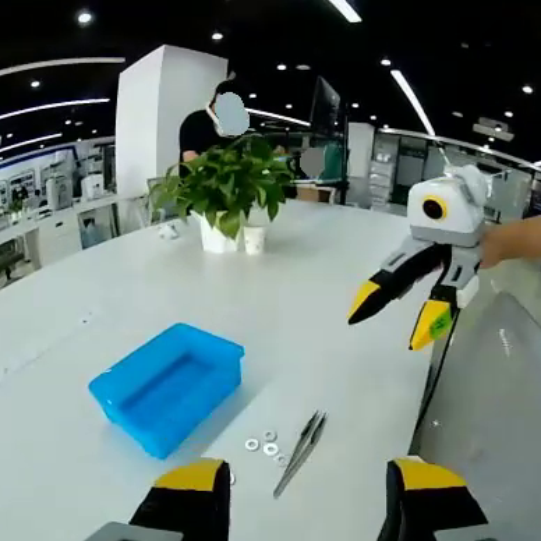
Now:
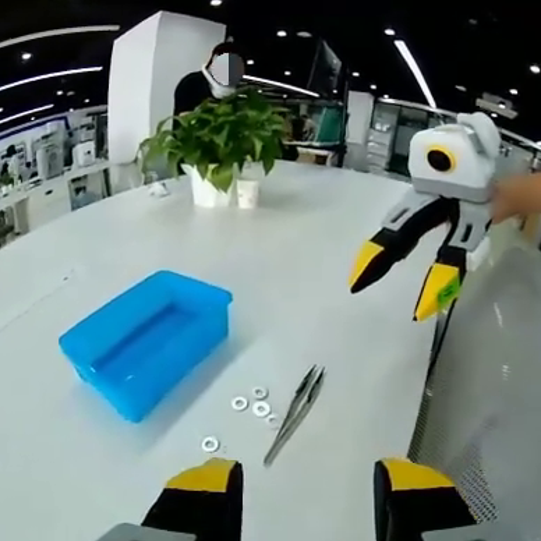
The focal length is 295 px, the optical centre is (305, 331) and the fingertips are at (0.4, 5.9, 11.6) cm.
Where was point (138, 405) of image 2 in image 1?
[163, 444]
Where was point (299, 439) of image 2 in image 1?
[304, 475]
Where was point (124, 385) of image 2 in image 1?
[149, 427]
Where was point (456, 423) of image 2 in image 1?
[446, 455]
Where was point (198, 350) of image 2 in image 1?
[214, 397]
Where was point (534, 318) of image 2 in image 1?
[517, 359]
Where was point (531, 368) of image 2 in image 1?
[512, 405]
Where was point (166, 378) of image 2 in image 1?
[187, 422]
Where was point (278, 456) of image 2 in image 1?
[286, 489]
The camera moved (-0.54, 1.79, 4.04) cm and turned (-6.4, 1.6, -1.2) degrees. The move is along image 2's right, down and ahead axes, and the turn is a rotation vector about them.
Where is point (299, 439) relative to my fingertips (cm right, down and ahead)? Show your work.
In image 1: (304, 475)
Lens distortion: too large to triangulate
Depth by eye ~ 23.8 cm
Right of the camera ~ -0.5 cm
Down from the camera ~ 9.2 cm
From the fingertips = (right, down, depth) - fingertips = (-0.5, 9.2, 23.8) - (0.4, 5.9, 11.6) = (-0.9, 3.3, 12.2) cm
Would closing now pinch that exact spot? no
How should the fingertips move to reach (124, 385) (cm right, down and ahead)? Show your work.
In image 1: (149, 427)
Lens distortion: too large to triangulate
Depth by eye ~ 19.7 cm
Right of the camera ~ -14.1 cm
Down from the camera ~ 4.2 cm
From the fingertips = (right, down, depth) - fingertips = (-14.1, 4.2, 19.7) - (0.4, 5.9, 11.6) = (-14.5, -1.7, 8.1) cm
Would closing now pinch that exact spot? no
